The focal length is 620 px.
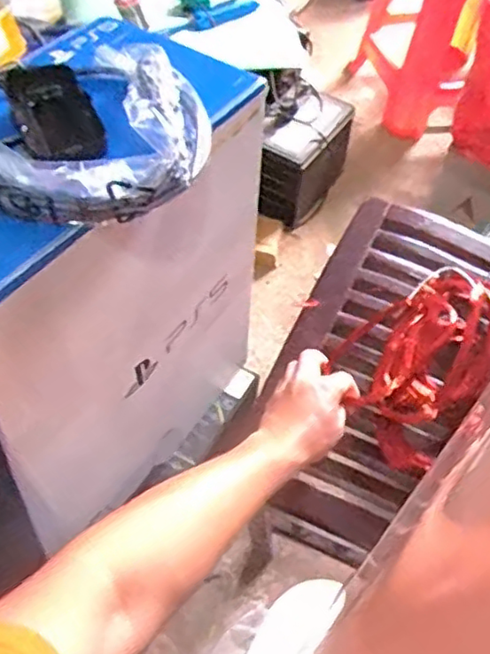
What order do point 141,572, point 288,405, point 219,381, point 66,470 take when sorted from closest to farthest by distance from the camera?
1. point 141,572
2. point 66,470
3. point 288,405
4. point 219,381

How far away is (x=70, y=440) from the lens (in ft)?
1.69

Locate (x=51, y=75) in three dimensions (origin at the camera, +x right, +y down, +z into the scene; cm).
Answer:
(-14.3, -18.7, 46.4)

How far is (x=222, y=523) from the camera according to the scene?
0.49m

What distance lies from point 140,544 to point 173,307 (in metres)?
0.21

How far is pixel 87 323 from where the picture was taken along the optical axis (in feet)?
1.51

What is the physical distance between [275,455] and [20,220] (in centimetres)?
29.7

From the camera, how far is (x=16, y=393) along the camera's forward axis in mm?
430

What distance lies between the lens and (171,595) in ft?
1.45

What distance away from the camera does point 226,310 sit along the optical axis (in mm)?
667

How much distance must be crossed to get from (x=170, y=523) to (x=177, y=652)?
0.61 metres

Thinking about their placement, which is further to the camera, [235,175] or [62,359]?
[235,175]

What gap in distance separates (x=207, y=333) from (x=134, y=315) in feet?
0.50

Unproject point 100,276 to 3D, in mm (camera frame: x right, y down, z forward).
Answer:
(-102, -36, 445)

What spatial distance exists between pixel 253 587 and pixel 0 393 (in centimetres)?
72.7

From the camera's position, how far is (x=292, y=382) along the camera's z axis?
619mm

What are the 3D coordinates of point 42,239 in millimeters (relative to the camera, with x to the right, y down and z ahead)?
(-124, -54, 386)

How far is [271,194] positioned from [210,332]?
792 mm

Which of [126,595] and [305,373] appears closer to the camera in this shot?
[126,595]

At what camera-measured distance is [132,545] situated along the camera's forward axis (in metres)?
0.43

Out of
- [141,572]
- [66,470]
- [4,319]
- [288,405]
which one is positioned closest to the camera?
[4,319]

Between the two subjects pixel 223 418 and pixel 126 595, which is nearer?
pixel 126 595

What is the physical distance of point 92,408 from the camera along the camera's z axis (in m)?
0.52
